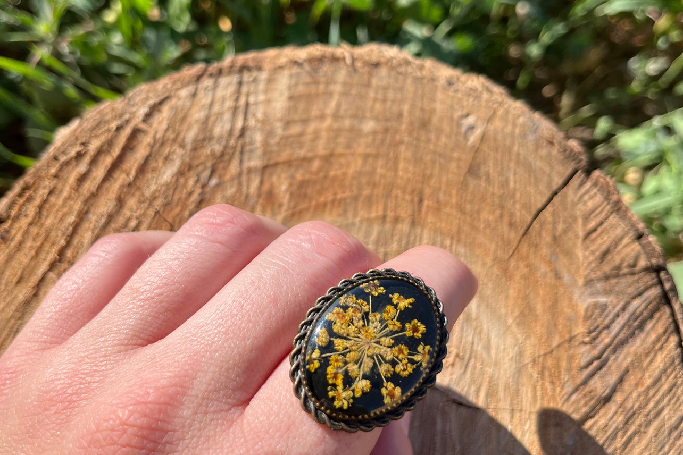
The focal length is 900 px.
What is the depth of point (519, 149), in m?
0.206
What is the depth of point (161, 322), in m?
0.161
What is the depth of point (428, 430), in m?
0.188
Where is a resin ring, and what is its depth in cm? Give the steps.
Pixel: (368, 350)
Endpoints: (313, 415), (425, 286)
Size in pixels = sqrt((425 - 313)**2 + (415 - 286)**2) = 171 px
Actual size ~ 2.9 cm
Depth = focal length * actual size / size in pixels = 900 * 2.9 / 171 = 15.3 cm
